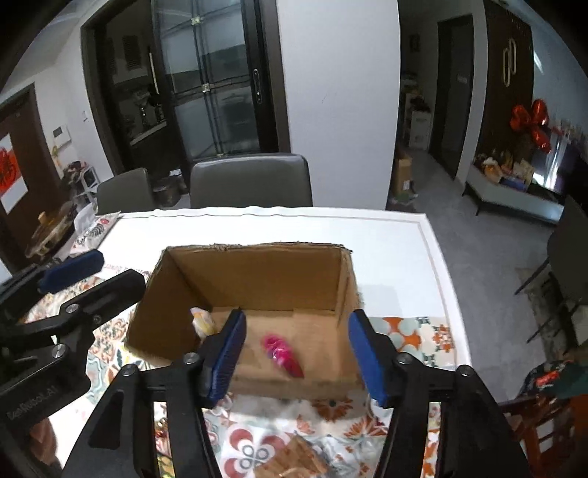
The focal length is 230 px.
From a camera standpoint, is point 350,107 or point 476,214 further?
point 476,214

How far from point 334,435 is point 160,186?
2456 millimetres

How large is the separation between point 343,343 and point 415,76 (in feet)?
13.232

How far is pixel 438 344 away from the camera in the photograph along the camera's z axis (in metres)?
0.296

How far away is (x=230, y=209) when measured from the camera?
1.961 ft

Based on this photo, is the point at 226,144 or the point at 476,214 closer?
the point at 226,144

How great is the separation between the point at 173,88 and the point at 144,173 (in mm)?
866

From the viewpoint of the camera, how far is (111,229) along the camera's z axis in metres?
0.619

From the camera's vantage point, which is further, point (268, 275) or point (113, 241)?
point (113, 241)

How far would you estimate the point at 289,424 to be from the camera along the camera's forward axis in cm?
24.1

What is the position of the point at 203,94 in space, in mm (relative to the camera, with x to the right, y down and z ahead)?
(-598, -1003, 1083)

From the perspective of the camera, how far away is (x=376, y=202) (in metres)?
1.395

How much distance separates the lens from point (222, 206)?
640 mm

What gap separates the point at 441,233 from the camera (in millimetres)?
1530

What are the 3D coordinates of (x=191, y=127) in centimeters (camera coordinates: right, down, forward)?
(-72.8, -86.1, 126.1)

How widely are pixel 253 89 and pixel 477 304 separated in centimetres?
187.8

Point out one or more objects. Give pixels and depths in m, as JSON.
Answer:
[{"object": "box", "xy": [257, 271], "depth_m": 0.289}, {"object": "cloth", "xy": [419, 330], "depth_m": 0.320}]

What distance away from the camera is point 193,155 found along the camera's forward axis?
143.2cm
